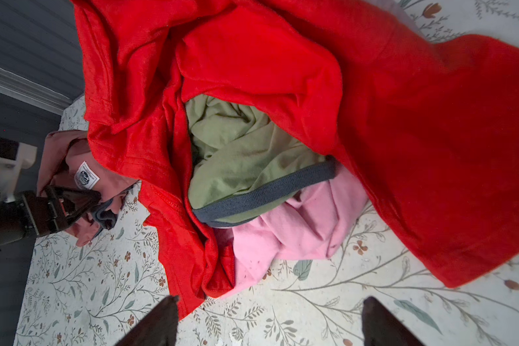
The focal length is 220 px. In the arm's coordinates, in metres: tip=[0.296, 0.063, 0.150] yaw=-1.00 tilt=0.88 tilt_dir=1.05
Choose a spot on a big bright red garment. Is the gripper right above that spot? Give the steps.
Big bright red garment: at (459, 125)
Going straight down, the gripper lands at: (339, 277)
Error right in the image ≈ 0.112 m
Error up in the image ≈ 0.117 m
Image right, in the arm's axes = (cos(yaw), sin(yaw)) = (cos(-1.00), sin(-1.00)) = (0.540, -0.841)
Image up, in the arm's axes = (-sin(yaw), cos(yaw)) = (0.841, 0.540)
Move = error right × image right + error up × image up = 0.112 × (0.540, -0.841) + 0.117 × (0.841, 0.540) = (0.159, -0.031) m
Target = tip + move = (0.296, 0.063) + (0.159, -0.031) = (0.455, 0.032) m
Length of the move = √(0.159² + (-0.031)²) = 0.162 m
Lined up (within 0.02 m)? 0.162 ≥ 0.02, so no
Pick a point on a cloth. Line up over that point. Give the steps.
Cloth: at (304, 229)
Going straight down, the gripper lands at: (339, 277)
Error right in the image ≈ -0.022 m
Error up in the image ≈ 0.042 m
Image right, in the arm's axes = (cos(yaw), sin(yaw)) = (cos(-1.00), sin(-1.00)) = (0.540, -0.841)
Image up, in the arm's axes = (-sin(yaw), cos(yaw)) = (0.841, 0.540)
Move = error right × image right + error up × image up = -0.022 × (0.540, -0.841) + 0.042 × (0.841, 0.540) = (0.023, 0.041) m
Target = tip + move = (0.296, 0.063) + (0.023, 0.041) = (0.319, 0.104) m
Length of the move = √(0.023² + 0.041²) = 0.047 m
Already lined up (within 0.02 m)? 0.047 ≥ 0.02, so no
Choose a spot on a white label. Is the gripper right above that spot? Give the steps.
White label: at (85, 178)
Going straight down, the gripper lands at: (339, 277)
Error right in the image ≈ -0.412 m
Error up in the image ≈ 0.141 m
Image right, in the arm's axes = (cos(yaw), sin(yaw)) = (cos(-1.00), sin(-1.00)) = (0.540, -0.841)
Image up, in the arm's axes = (-sin(yaw), cos(yaw)) = (0.841, 0.540)
Move = error right × image right + error up × image up = -0.412 × (0.540, -0.841) + 0.141 × (0.841, 0.540) = (-0.104, 0.423) m
Target = tip + move = (0.296, 0.063) + (-0.104, 0.423) = (0.192, 0.486) m
Length of the move = √((-0.104)² + 0.423²) = 0.436 m
Lined up (within 0.02 m)? 0.436 ≥ 0.02, so no
